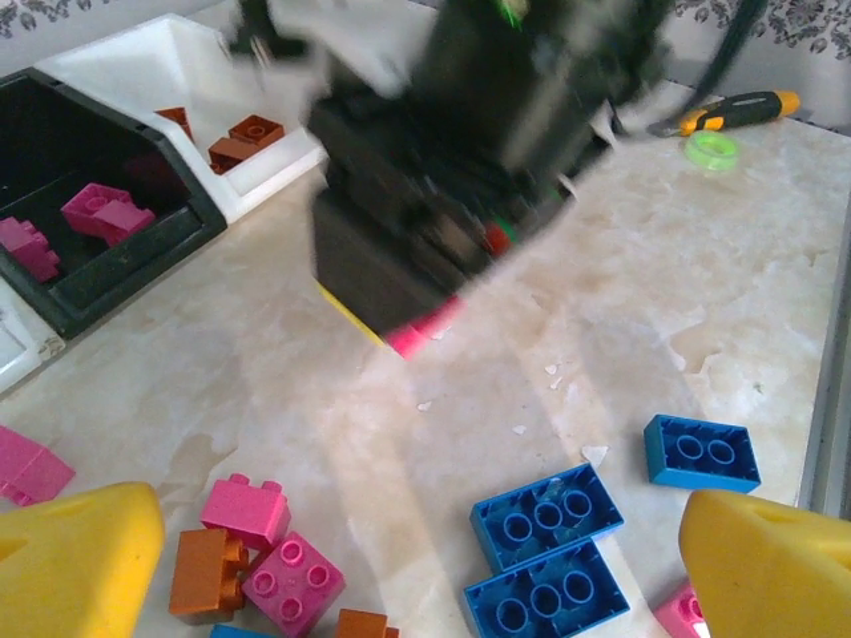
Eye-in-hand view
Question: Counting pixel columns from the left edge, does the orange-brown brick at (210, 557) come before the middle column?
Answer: yes

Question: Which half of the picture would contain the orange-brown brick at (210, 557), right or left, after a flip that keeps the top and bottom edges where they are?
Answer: right

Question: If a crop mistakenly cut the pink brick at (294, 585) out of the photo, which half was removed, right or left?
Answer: left

